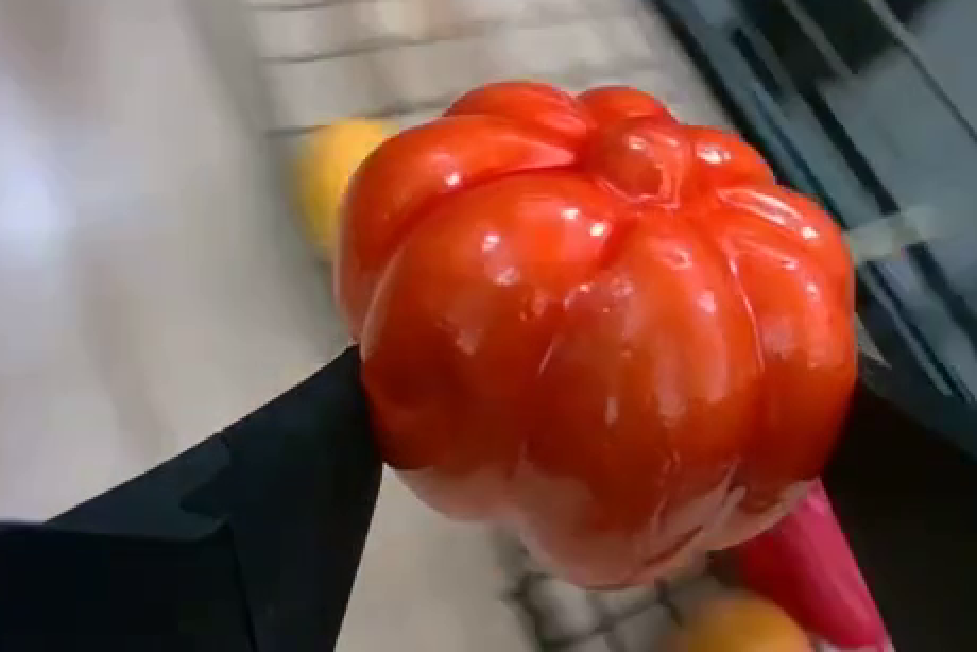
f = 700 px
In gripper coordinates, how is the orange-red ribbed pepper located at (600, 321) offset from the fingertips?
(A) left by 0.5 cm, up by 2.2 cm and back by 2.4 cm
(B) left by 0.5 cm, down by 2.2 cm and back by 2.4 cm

(A) left by 0.5 cm, up by 2.2 cm and back by 2.4 cm

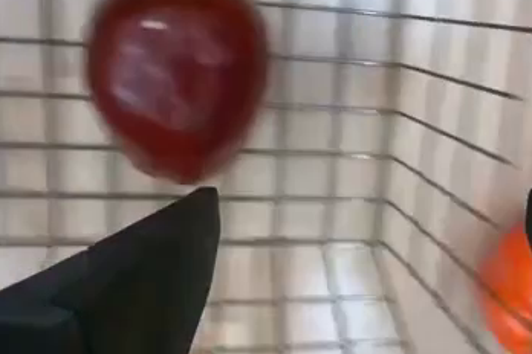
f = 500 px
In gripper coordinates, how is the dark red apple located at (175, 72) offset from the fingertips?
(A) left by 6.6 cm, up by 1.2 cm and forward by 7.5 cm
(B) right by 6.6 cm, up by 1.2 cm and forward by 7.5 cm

(A) left by 6.6 cm, up by 1.2 cm and forward by 7.5 cm

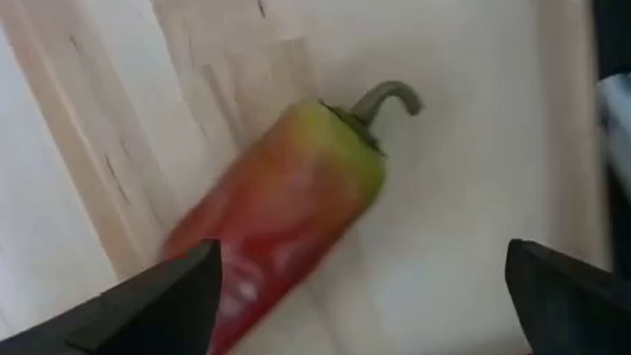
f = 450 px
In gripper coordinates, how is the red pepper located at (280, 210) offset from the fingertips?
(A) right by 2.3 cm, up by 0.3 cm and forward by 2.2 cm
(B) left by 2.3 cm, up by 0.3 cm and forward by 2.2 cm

(B) left by 2.3 cm, up by 0.3 cm and forward by 2.2 cm

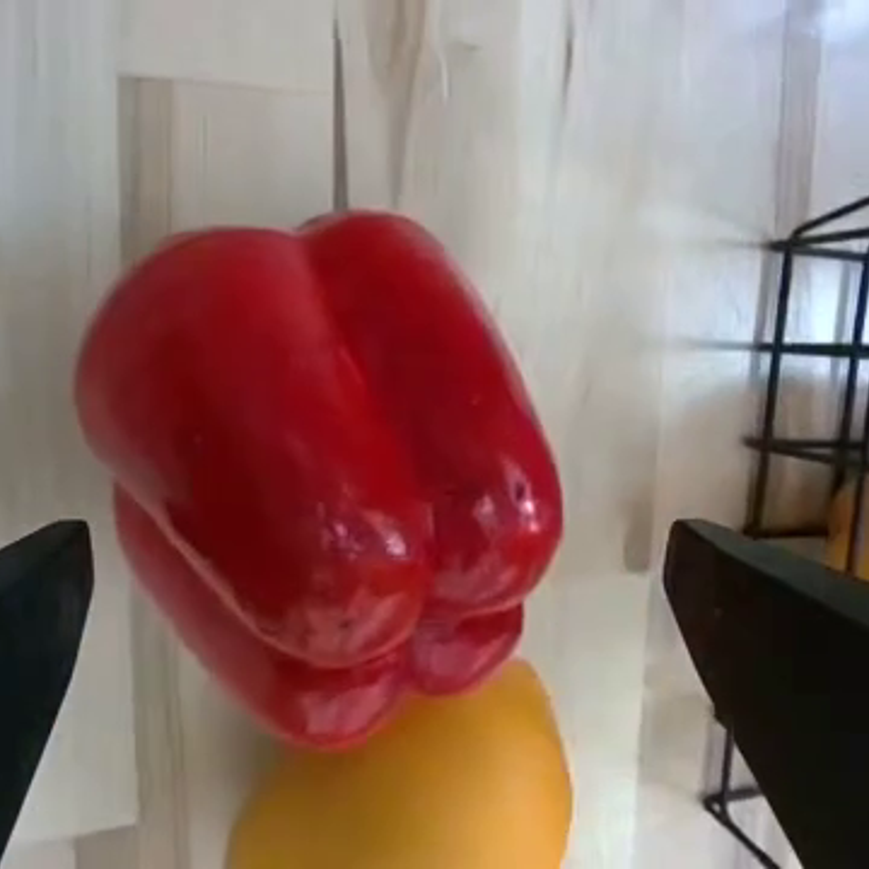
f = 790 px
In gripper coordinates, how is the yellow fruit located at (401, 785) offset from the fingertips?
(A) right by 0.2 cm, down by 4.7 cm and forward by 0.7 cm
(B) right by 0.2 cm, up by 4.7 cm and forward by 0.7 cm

(A) right by 0.2 cm, down by 4.7 cm and forward by 0.7 cm

